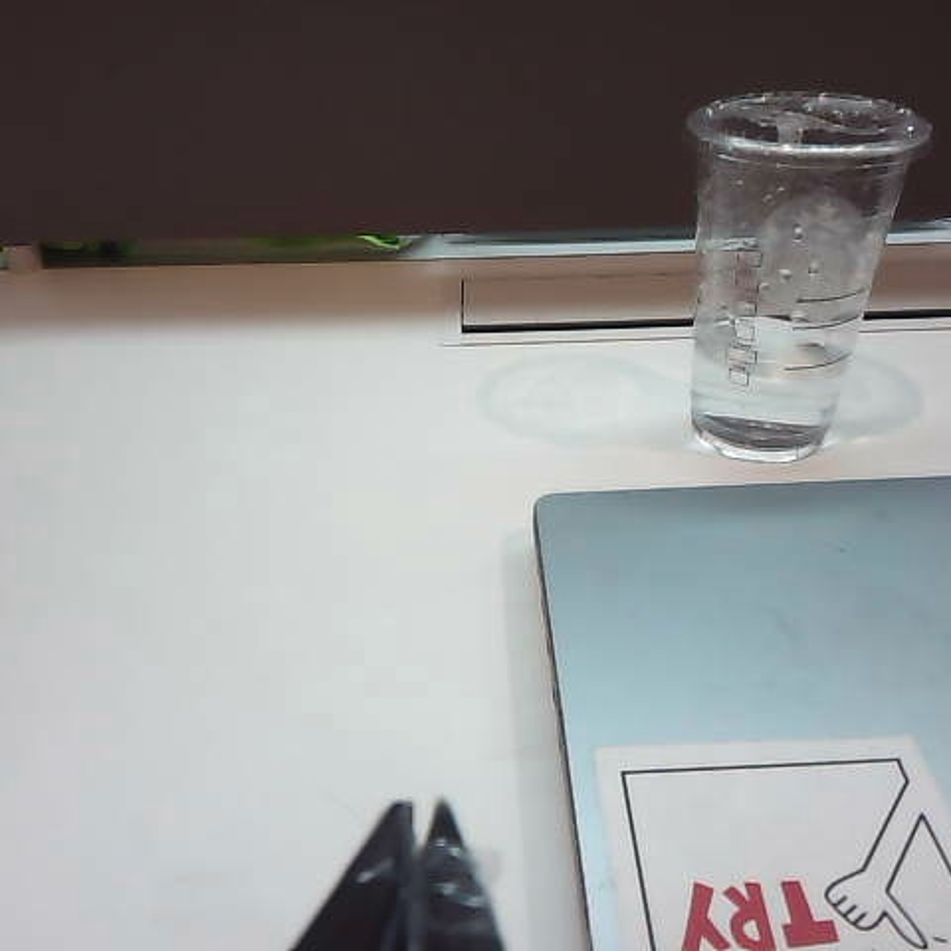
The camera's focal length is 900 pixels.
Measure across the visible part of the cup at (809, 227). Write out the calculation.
Actual span ≈ 15.7 cm
Opposite edges: (808, 93), (813, 450)
Apparent span = √((813 - 808)² + (450 - 93)²) = 357 px
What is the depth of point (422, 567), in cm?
36.2
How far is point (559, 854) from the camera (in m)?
0.251
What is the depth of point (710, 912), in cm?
21.7
